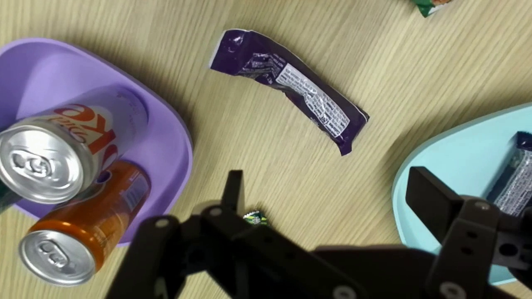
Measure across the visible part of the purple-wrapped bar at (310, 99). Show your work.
Actual size ≈ 13.7 cm
Opposite edges: (220, 39), (360, 132)
Apparent size = √((360 − 220)² + (132 − 39)²) = 168 px
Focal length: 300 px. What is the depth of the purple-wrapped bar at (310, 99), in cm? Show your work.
Depth = focal length × actual size / apparent size = 300 × 13.7 / 168 = 24.5 cm
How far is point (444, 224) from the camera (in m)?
0.124
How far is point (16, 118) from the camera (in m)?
0.290
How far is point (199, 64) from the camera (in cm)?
26.4
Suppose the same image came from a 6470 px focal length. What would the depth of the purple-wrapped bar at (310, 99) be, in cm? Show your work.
Depth = focal length × actual size / apparent size = 6470 × 13.7 / 168 = 527.6 cm
